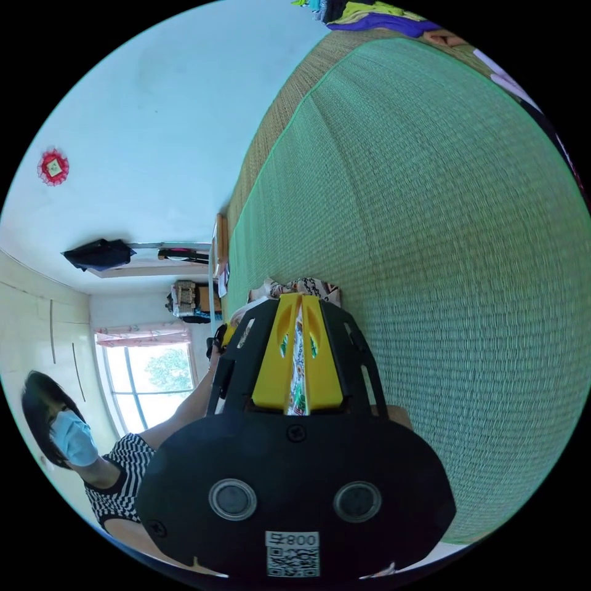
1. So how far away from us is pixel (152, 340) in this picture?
~3.05m
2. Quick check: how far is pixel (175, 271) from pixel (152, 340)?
~1.96m
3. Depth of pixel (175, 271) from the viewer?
~2.47m
